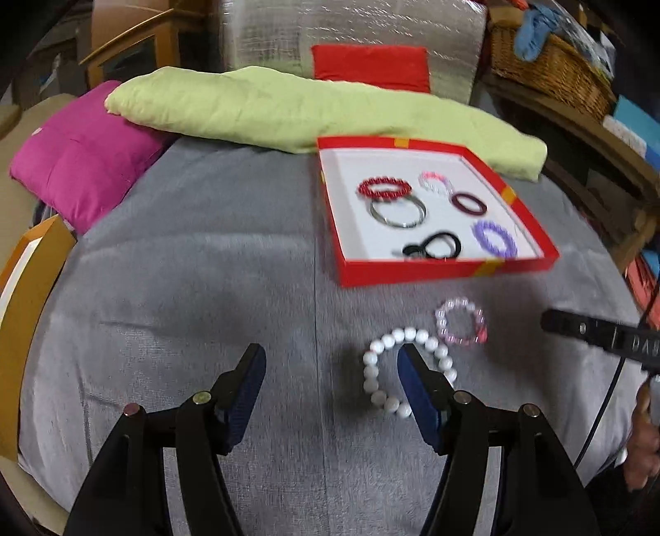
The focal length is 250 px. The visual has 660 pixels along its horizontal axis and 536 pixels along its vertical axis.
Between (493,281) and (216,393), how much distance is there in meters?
0.240

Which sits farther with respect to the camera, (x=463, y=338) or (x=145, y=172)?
(x=145, y=172)

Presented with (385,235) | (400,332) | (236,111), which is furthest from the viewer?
(236,111)

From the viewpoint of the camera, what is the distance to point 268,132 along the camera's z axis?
0.329m

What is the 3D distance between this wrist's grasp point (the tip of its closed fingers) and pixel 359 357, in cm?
4.1

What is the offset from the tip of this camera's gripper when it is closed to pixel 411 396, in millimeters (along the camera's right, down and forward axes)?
(34, 13, -36)

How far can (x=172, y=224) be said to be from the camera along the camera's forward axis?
24.6cm

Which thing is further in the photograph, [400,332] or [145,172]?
[145,172]

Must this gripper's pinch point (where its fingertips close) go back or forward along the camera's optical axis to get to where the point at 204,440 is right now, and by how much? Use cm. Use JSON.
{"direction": "back", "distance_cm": 7.6}

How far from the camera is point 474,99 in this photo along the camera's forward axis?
718mm

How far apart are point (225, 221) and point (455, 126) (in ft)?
1.432

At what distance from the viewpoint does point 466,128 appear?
36.7cm

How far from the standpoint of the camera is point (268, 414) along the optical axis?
136mm

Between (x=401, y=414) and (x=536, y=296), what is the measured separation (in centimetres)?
19.3

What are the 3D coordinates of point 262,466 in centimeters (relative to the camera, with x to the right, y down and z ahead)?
(-3.9, 10.7, 11.5)

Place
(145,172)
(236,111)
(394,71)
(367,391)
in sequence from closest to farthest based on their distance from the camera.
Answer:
1. (367,391)
2. (236,111)
3. (145,172)
4. (394,71)

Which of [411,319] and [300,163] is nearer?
[411,319]

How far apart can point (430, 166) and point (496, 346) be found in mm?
288

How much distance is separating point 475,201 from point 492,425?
0.994 feet

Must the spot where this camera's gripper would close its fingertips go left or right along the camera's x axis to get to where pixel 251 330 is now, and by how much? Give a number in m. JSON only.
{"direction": "left", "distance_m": 0.056}

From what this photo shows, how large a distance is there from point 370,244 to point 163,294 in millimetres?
192

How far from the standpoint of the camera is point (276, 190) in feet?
0.952

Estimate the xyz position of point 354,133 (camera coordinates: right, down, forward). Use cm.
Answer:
(3.8, -23.5, 34.8)

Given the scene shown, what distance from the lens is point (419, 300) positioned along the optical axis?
0.634 feet

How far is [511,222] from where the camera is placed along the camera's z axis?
0.269 meters

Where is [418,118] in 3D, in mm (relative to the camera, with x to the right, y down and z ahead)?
(159, -296, 364)

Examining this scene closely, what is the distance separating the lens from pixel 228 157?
34.6cm
